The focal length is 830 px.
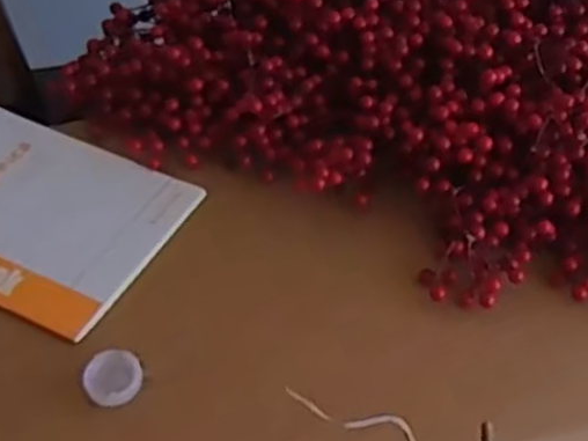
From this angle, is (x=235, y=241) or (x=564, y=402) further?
(x=235, y=241)

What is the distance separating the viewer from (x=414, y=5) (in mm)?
597

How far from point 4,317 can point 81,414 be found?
0.094 meters

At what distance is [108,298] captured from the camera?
57.7cm

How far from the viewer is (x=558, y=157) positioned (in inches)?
21.38

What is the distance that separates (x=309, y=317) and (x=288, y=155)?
0.124 metres

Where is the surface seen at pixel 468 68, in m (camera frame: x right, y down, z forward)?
(0.124, -0.109, 0.576)

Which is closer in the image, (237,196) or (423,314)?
(423,314)

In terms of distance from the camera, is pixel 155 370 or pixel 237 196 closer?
pixel 155 370

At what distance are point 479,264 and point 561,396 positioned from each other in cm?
10.2

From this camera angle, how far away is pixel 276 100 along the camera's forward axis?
0.612 m

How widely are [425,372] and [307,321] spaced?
3.37 inches

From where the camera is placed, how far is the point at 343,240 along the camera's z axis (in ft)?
1.931

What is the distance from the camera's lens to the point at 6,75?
26.44 inches

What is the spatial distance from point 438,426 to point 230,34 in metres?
0.325

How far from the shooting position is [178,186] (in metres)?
0.628

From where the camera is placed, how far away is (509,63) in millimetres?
585

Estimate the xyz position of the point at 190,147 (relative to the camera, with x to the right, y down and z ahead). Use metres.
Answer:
(-0.077, -0.056, 0.640)

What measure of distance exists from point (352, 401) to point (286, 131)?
202mm

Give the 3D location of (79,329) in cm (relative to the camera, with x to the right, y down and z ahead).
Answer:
(-13.4, 6.8, 56.3)

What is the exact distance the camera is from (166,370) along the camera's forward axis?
1.789 ft
